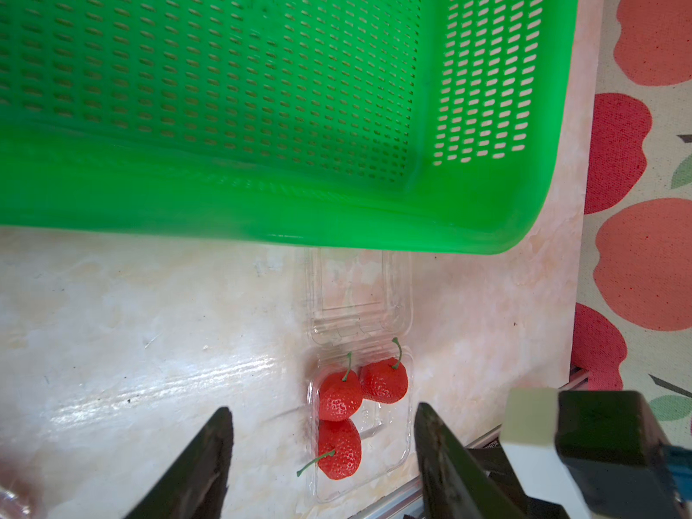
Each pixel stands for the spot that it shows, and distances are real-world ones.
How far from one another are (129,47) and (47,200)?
124 millimetres

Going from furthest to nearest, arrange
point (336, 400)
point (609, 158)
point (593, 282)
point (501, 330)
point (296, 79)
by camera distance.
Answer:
point (593, 282), point (609, 158), point (501, 330), point (336, 400), point (296, 79)

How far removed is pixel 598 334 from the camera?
553 mm

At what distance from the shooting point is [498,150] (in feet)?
0.719

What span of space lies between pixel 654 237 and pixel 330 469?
0.576 meters

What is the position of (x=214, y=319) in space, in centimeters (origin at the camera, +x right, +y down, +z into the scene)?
(-8.9, 3.8, 18.7)

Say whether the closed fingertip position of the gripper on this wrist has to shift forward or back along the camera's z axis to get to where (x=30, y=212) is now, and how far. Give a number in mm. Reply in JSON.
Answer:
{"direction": "back", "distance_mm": 29}

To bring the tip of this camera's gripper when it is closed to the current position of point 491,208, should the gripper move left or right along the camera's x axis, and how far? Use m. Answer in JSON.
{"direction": "right", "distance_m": 0.110}

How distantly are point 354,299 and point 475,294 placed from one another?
17.2 cm

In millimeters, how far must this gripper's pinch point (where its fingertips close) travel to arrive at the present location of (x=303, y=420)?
162

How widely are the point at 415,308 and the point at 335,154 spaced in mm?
161

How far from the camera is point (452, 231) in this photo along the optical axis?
16.8cm

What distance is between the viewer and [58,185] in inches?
2.73

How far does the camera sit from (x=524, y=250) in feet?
1.318

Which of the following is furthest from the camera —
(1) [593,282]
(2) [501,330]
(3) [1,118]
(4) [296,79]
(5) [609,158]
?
(1) [593,282]

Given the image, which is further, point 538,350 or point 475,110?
point 538,350

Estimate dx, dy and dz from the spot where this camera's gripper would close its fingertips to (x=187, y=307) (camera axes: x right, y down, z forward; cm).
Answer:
(-9.3, -2.0, 8.2)

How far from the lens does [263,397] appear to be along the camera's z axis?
214 millimetres

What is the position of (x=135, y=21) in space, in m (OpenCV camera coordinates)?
(-0.113, -0.119, 0.143)

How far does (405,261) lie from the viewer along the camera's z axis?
11.10 inches

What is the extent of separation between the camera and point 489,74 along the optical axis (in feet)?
0.739

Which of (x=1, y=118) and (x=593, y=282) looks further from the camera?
(x=593, y=282)

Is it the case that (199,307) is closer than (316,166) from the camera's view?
Yes

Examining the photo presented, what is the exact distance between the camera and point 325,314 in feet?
0.778

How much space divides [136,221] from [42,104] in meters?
0.114

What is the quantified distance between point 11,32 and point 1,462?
0.198 meters

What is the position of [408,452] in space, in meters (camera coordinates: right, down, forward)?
(0.063, 0.188, 0.312)
